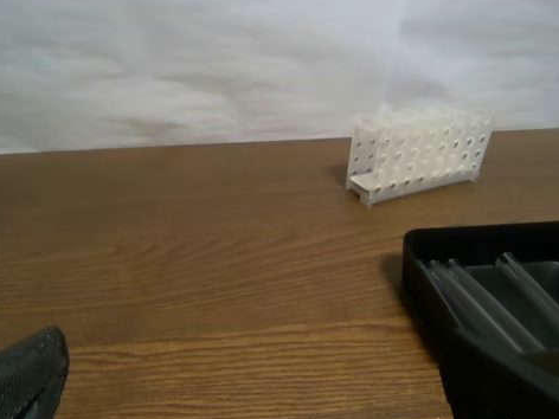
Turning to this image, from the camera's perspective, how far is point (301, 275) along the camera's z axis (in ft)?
1.19

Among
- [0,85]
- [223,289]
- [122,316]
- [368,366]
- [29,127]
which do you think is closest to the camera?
[368,366]

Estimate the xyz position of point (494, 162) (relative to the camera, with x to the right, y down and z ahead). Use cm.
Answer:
(31.4, -6.9, 58.3)

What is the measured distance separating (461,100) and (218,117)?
40.1cm

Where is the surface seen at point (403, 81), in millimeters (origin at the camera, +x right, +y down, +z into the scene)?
(194, -203, 618)

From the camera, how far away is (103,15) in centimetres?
50.1

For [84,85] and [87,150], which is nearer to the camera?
[84,85]

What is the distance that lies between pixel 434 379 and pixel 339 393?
70 millimetres

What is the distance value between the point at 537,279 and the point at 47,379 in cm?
40.6

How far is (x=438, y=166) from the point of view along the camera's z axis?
47.5 centimetres

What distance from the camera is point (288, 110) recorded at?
61.4 cm

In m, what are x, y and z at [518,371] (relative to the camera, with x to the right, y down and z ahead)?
(0.046, 0.031, 0.076)

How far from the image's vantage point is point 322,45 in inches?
22.41

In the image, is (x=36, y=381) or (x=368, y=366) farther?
(x=368, y=366)

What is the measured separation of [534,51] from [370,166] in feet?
1.27

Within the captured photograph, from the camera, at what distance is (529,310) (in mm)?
336

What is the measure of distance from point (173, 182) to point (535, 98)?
61.6cm

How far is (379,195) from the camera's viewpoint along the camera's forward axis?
1.548 feet

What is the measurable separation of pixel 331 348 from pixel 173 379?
11.8 centimetres

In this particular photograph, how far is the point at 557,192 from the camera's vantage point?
516 mm

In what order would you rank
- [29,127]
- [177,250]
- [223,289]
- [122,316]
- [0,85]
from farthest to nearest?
[29,127]
[0,85]
[177,250]
[223,289]
[122,316]

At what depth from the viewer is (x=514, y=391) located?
74 mm

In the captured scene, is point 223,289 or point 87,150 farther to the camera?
point 87,150
